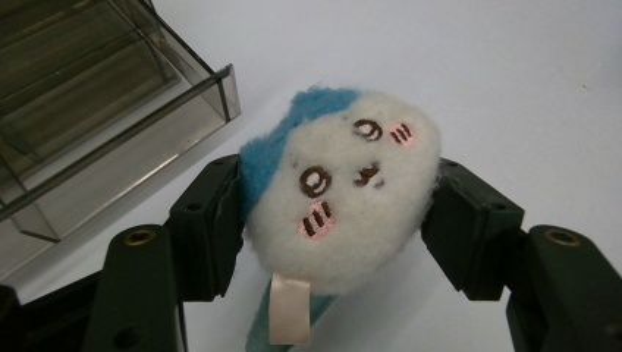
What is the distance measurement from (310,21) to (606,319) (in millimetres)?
200

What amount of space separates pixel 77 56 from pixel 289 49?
118mm

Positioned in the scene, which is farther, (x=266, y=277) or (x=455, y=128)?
(x=455, y=128)

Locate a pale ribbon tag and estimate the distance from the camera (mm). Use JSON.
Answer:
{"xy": [289, 311], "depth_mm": 72}

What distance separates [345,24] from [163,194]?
0.149 meters

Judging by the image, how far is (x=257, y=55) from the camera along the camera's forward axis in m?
0.188

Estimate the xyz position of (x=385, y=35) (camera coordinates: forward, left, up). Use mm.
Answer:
(201, -47, 89)

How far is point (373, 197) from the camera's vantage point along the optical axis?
71 mm

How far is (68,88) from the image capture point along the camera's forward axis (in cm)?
16.7

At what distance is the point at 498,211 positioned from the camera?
0.068m

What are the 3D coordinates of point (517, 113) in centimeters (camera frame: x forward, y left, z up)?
(18.3, -11.9, 3.6)

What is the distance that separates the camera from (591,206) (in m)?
0.163

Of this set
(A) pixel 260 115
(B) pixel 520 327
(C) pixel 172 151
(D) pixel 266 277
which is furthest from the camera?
(A) pixel 260 115

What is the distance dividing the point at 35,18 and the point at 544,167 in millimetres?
291

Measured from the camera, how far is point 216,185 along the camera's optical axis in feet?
0.255

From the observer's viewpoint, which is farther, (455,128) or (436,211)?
(455,128)

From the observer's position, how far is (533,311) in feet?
0.205

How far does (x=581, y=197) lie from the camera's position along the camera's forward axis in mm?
165
